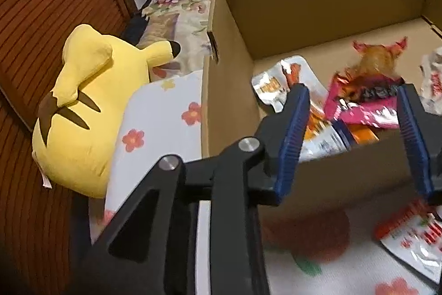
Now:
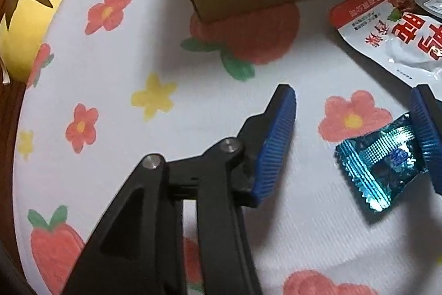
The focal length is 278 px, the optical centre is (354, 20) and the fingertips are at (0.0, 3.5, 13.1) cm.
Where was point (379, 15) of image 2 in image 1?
[410, 224]
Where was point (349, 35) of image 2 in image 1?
[388, 243]
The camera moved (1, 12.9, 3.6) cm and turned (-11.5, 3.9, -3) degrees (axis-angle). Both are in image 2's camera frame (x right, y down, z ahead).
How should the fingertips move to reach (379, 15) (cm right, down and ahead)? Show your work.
Match in image 1: (410, 224)
Lens distortion: too large to triangulate
Estimated depth: about 16.5 cm
Right of the camera = (x - centre x) * depth / focal length = (379 - 354) * 16.5 / 278 = 1.5 cm
Down from the camera = (y - centre y) * depth / focal length = (15 - 20) * 16.5 / 278 = -0.3 cm
Offset = (right, down, depth) - fingertips = (1.5, -0.3, 16.5) - (0.0, 3.5, 13.1) = (1.5, -3.8, 3.4) cm
Between the fingers? no
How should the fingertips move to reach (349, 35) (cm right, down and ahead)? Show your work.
Match in image 1: (388, 243)
Lens distortion: too large to triangulate
Estimated depth: about 15.9 cm
Right of the camera = (x - centre x) * depth / focal length = (349 - 354) * 15.9 / 278 = -0.3 cm
Down from the camera = (y - centre y) * depth / focal length = (35 - 20) * 15.9 / 278 = 0.9 cm
Offset = (right, down, depth) - fingertips = (-0.3, 0.9, 15.9) - (0.0, 3.5, 13.1) = (-0.3, -2.6, 2.8) cm
Between the fingers? no
